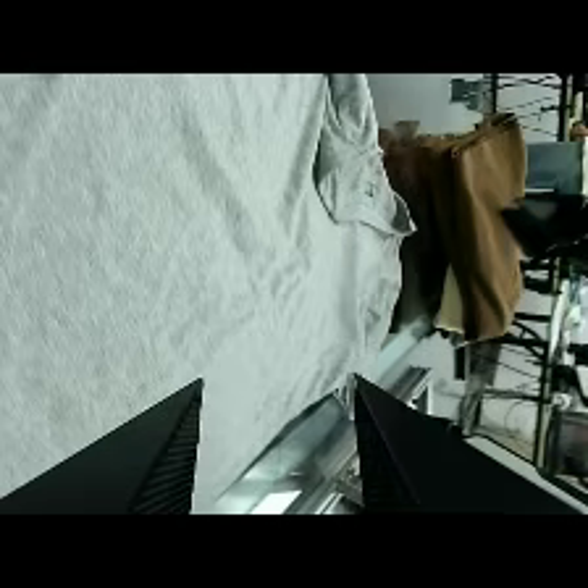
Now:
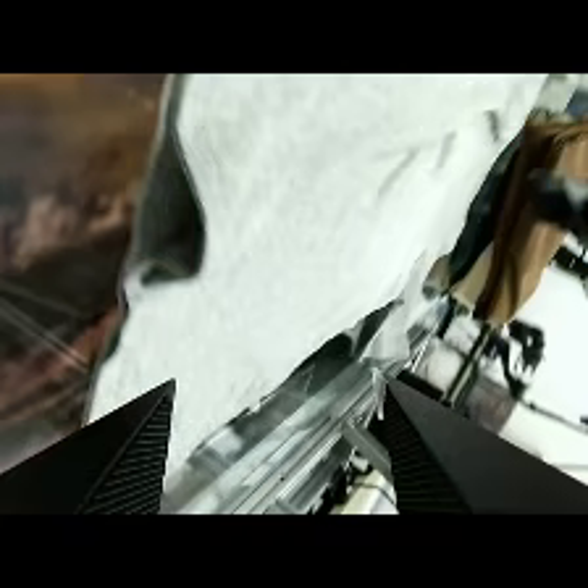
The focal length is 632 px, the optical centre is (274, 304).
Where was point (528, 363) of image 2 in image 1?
out of view
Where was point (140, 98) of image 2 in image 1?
out of view
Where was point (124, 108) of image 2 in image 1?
out of view
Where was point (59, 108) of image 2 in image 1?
out of view
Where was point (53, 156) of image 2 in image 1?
out of view
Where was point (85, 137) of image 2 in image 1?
out of view
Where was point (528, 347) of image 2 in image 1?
out of view
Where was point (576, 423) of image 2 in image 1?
out of view
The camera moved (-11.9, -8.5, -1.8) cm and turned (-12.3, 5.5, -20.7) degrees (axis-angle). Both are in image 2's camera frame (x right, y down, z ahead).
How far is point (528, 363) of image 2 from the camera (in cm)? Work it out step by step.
Match in image 1: out of view, so can't triangulate
Estimated depth: about 275.0 cm
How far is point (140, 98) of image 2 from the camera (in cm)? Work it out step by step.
Match in image 1: out of view, so can't triangulate
Estimated depth: about 20.0 cm
